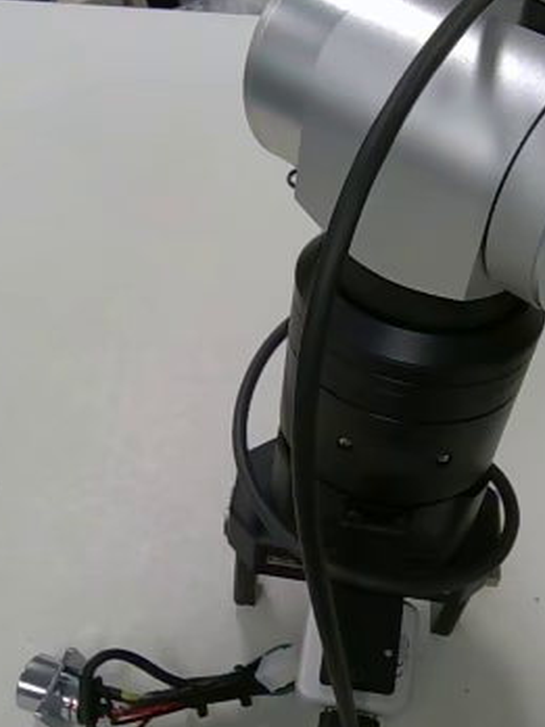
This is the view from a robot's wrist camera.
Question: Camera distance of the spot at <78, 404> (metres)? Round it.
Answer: 0.51 metres

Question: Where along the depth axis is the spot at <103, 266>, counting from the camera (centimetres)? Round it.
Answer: 60 centimetres

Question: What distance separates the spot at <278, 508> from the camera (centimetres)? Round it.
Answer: 33 centimetres

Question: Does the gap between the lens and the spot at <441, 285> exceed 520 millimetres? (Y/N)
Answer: N

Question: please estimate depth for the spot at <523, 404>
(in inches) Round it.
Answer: 20 inches

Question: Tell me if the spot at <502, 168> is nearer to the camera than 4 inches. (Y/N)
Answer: N

